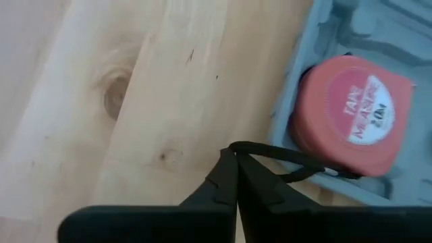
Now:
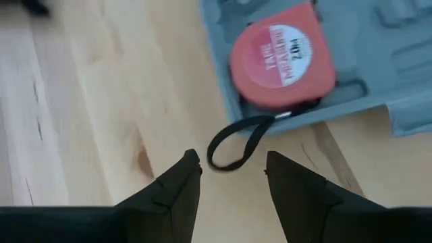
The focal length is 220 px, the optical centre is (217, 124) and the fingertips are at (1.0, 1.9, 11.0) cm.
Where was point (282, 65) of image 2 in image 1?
[359, 120]
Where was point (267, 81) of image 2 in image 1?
[336, 123]
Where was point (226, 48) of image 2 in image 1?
[312, 56]
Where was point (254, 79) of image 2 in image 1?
[326, 112]
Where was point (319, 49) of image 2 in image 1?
[396, 132]
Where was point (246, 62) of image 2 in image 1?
[329, 88]
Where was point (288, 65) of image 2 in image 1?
[364, 124]
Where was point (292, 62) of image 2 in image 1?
[369, 124]
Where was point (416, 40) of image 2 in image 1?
out of view
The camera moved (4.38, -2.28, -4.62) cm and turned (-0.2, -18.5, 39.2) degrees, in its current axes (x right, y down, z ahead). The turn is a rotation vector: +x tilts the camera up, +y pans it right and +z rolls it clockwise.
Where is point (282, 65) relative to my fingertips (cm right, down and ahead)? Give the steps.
In image 1: (359, 120)
Lens distortion: small
Without the rotation = (359, 120) rotated by (0.2, 18.5, -39.2) degrees = (433, -27)
Parallax in x = 433 - 282 = 151 px
Pixels from centre = 433 - 217 = 216 px
Depth = (focal length · move right - pixels from centre · move ahead) / parallax = (220 · 4.38 - 216 · (-4.62)) / 151 = (963.6 - (-997.92)) / 151 = 1961.52 / 151 = 13.0 cm
Right of the camera = (x - centre x) · depth / focal length = (282 - 217) · 13.0 / 220 = 3.8 cm
Down from the camera = (y - centre y) · depth / focal length = (65 - 124) · 13.0 / 220 = -3.5 cm
From the fingertips = (right, down, depth) - fingertips = (3.8, -3.5, 13.0) - (1.0, 1.9, 11.0) = (2.8, -5.4, 2.0) cm
Would closing now pinch that exact spot? no
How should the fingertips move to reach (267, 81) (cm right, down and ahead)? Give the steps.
In image 1: (336, 123)
Lens distortion: small
Without the rotation = (336, 123) rotated by (0.2, 18.5, -39.2) degrees = (407, 0)
Parallax in x = 407 - 267 = 140 px
Pixels from centre = 407 - 217 = 190 px
Depth = (focal length · move right - pixels from centre · move ahead) / parallax = (220 · 4.38 - 190 · (-4.62)) / 140 = (963.6 - (-877.8)) / 140 = 1841.4 / 140 = 13.2 cm
Right of the camera = (x - centre x) · depth / focal length = (267 - 217) · 13.2 / 220 = 3.0 cm
Down from the camera = (y - centre y) · depth / focal length = (81 - 124) · 13.2 / 220 = -2.6 cm
From the fingertips = (right, down, depth) - fingertips = (3.0, -2.6, 13.2) - (1.0, 1.9, 11.0) = (2.0, -4.5, 2.2) cm
Would closing now pinch that exact spot? no
